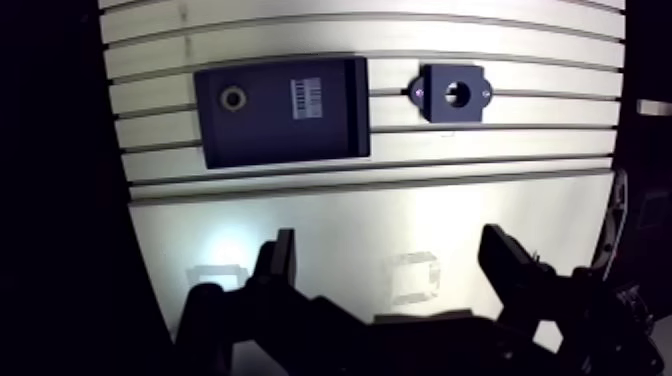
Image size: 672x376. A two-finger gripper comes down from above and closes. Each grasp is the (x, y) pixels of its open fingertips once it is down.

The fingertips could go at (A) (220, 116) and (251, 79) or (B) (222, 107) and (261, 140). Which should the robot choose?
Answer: A

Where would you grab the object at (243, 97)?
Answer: [[223, 79], [247, 113]]

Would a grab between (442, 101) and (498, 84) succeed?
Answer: No

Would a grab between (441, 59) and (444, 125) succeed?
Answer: Yes

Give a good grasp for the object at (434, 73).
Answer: [[452, 126], [453, 59]]

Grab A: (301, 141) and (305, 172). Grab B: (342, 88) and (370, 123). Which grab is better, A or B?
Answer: A

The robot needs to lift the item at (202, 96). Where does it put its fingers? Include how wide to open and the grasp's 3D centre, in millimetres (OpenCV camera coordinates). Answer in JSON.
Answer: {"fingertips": [[287, 147], [289, 168]], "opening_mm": 27, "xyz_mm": [-43, -44, 495]}

